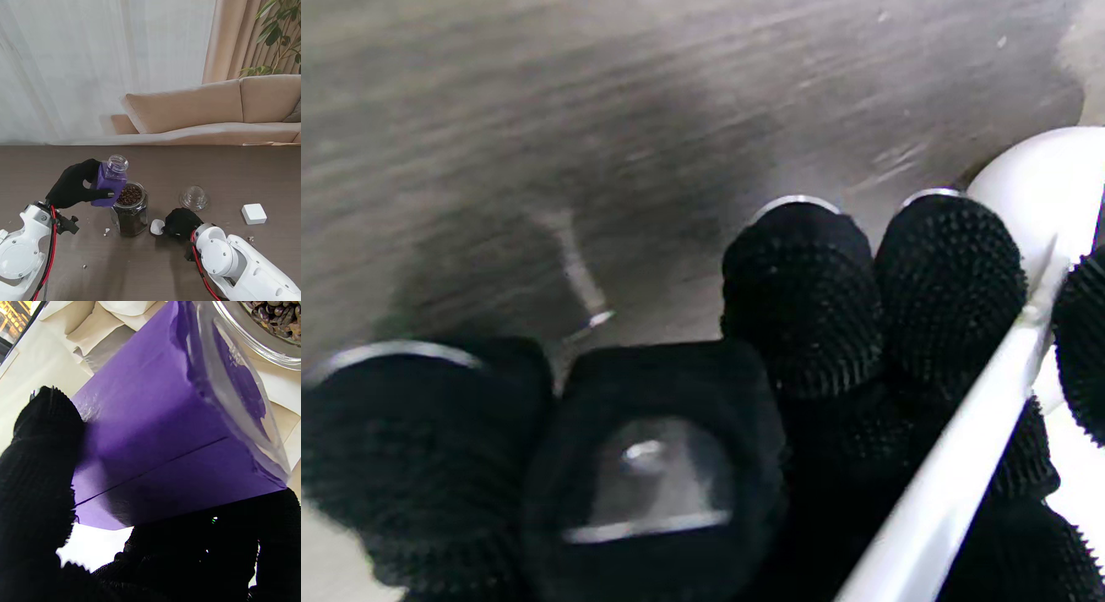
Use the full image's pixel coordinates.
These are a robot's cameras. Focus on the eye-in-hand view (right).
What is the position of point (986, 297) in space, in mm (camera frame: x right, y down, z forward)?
(34, 0, 76)

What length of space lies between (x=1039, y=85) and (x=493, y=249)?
0.090 metres

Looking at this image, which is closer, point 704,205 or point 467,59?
point 467,59

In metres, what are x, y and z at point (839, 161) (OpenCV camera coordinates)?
(0.019, -0.019, 0.091)

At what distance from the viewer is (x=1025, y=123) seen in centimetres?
11.3

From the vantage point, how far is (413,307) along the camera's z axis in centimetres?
7.0

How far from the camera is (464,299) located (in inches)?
2.87

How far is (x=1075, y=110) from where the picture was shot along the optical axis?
12.1cm

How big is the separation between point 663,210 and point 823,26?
0.089 feet

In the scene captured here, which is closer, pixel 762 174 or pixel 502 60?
pixel 502 60

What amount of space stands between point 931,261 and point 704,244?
0.029 metres

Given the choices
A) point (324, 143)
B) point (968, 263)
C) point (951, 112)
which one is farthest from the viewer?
point (951, 112)

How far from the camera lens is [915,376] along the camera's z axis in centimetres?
7.8

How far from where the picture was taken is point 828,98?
0.263 ft

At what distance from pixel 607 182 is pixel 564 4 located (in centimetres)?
2.0

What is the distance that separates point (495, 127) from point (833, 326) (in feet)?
0.127

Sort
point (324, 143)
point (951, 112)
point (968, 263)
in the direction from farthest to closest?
1. point (951, 112)
2. point (968, 263)
3. point (324, 143)

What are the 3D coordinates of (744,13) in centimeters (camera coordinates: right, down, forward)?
(0.4, -2.8, 6.5)

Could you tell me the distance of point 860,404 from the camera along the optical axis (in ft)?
0.252

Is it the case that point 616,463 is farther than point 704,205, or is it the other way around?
point 704,205

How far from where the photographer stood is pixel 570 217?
2.86 inches

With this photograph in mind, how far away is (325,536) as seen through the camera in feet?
0.298

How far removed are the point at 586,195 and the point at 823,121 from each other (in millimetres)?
31
